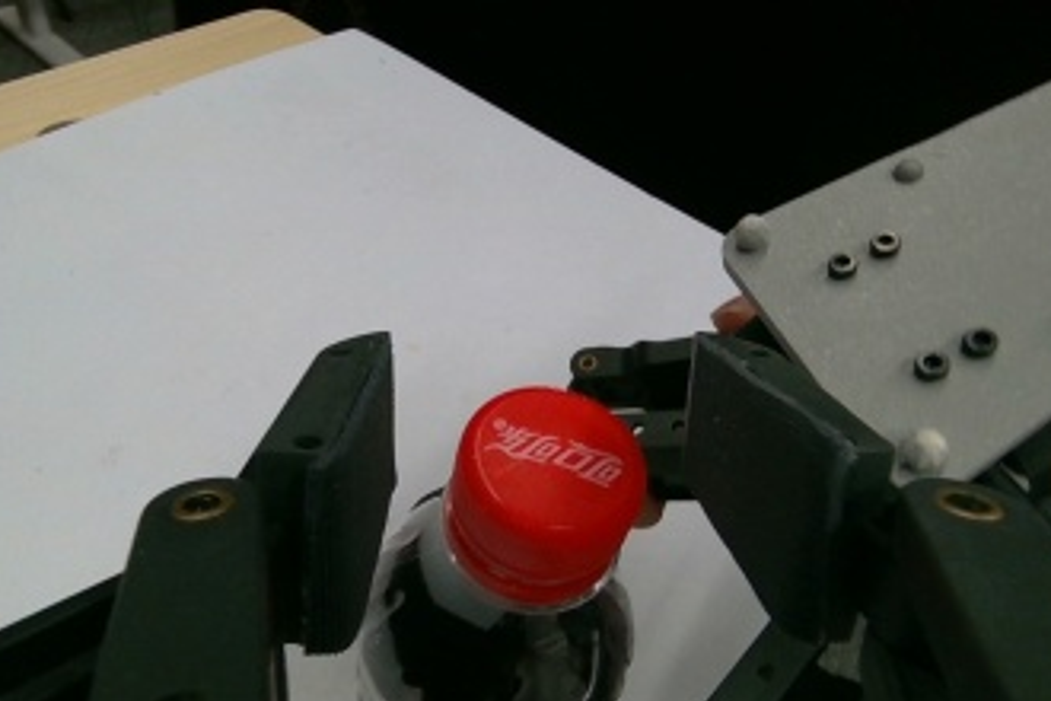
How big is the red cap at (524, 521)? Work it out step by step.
True size ~ 3.9 cm
Edge pixels: (488, 590), (591, 399)
Apparent size = sqrt((591 - 488)**2 + (590 - 399)**2) = 217 px
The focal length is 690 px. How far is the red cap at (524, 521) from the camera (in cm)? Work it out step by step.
Depth = focal length * true size / apparent size = 690 * 3.9 / 217 = 12.4 cm
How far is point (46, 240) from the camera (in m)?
0.365
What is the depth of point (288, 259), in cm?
39.3
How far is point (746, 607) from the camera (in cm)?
31.3
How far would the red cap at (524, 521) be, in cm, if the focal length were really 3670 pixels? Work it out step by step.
Depth = focal length * true size / apparent size = 3670 * 3.9 / 217 = 66.0 cm
